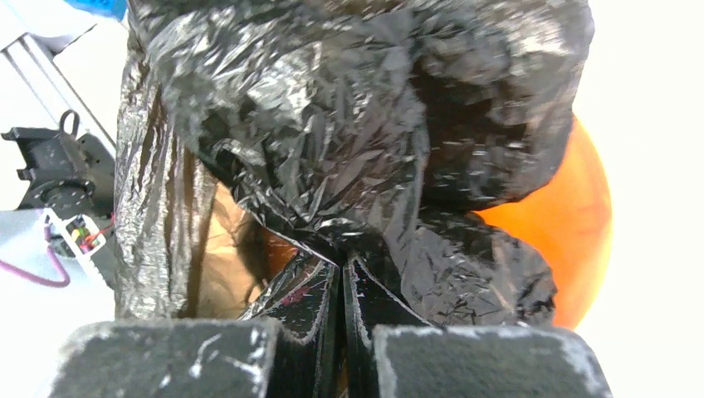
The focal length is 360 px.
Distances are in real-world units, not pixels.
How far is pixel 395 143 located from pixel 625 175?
50.8 cm

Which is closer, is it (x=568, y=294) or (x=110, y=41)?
(x=568, y=294)

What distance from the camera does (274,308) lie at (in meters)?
0.079

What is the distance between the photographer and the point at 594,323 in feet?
1.459

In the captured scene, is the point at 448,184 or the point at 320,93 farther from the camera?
the point at 448,184

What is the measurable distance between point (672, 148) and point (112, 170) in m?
0.771

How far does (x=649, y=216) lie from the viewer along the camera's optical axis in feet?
1.514

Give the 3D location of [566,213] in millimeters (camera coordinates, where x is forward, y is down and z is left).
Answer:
(231, 8, -139)

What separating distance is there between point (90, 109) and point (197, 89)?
57.0cm

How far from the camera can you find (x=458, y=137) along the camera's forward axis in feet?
0.443

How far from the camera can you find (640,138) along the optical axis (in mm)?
479

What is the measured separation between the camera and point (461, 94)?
120 mm

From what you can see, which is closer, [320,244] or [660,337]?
[320,244]

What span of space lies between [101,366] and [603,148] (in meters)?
0.584

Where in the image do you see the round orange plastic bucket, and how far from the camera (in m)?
(577, 236), 0.228 m

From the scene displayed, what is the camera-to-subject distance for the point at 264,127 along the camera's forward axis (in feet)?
0.326

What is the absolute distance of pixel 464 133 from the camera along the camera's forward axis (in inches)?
5.26

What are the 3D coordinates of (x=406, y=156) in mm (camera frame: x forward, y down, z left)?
(108, -14, -16)
